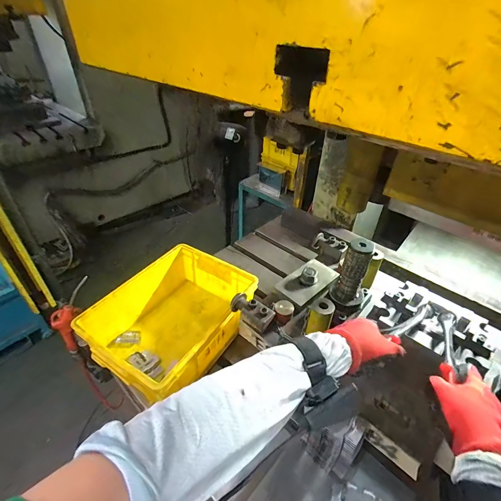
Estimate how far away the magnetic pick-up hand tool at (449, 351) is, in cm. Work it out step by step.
Edges: (443, 311), (461, 382)
Physical size across the line of sight ≈ 11.3 cm
Size in pixels = √((461 − 443)² + (382 − 311)²) = 73 px
Focal length ≈ 290 px
Depth = focal length × physical size ÷ size in pixels = 290 × 11.3 ÷ 73 = 44.9 cm
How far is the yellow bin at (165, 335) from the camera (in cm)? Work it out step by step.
Edges: (106, 369), (245, 271)
Physical size across the line of sight ≈ 40.6 cm
Size in pixels = √((245 − 106)² + (369 − 271)²) = 170 px
Depth = focal length × physical size ÷ size in pixels = 290 × 40.6 ÷ 170 = 69.3 cm
